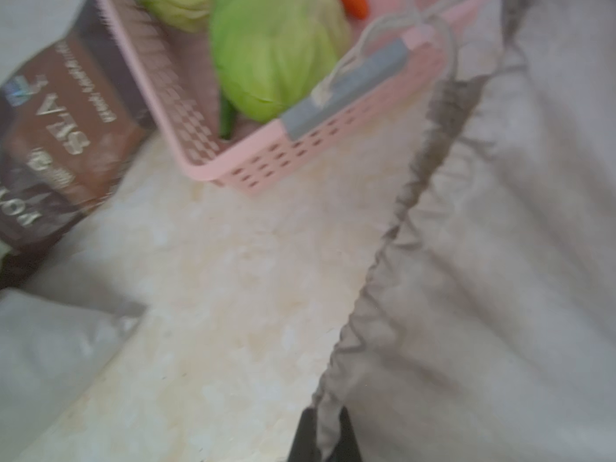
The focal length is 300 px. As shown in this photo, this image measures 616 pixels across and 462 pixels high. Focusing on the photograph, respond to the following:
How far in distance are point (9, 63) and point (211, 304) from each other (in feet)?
1.091

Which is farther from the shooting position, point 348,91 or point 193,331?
point 193,331

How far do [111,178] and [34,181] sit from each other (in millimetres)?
57

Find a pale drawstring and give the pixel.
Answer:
(384,25)

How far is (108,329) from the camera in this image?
0.260 metres

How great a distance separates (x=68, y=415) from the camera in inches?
10.62

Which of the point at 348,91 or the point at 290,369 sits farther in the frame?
the point at 290,369

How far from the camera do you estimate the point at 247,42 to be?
184mm

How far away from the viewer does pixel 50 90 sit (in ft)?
0.826

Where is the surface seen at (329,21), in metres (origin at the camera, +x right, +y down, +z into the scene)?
(0.013, -0.117, 0.185)

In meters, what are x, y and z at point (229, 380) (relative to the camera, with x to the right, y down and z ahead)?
(-0.065, 0.116, 0.243)

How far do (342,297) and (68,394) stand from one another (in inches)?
9.80

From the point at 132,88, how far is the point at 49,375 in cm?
22.3

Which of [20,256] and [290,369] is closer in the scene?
[290,369]

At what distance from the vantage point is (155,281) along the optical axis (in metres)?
0.268

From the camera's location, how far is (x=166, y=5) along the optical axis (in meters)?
0.237

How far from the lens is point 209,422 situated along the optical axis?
0.242 metres

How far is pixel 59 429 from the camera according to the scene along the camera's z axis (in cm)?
27.0
